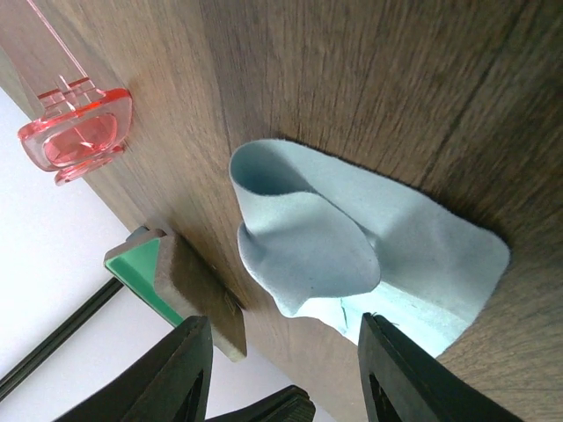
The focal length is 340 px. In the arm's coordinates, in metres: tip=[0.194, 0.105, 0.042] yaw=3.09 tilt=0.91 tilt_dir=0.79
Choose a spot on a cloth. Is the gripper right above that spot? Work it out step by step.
Cloth: pixel (343, 242)
Where the gripper would land: (311, 303)
Error right in the picture ≈ -0.003 m
Error up in the picture ≈ 0.010 m
Picture right, in the arm's axes = (cos(yaw), sin(yaw)) = (cos(3.09), sin(3.09)) = (-0.999, 0.052)
Picture up, in the arm's axes = (-sin(yaw), cos(yaw)) = (-0.052, -0.999)
Move = error right × picture right + error up × picture up = -0.003 × (-0.999, 0.052) + 0.010 × (-0.052, -0.999) = (0.002, -0.010) m
Goal = tip + move = (0.194, 0.105) + (0.002, -0.010) = (0.196, 0.095) m
Length of the move = √(0.002² + (-0.010)²) = 0.010 m
Lined up (within 0.02 m)? 0.010 < 0.02, so yes
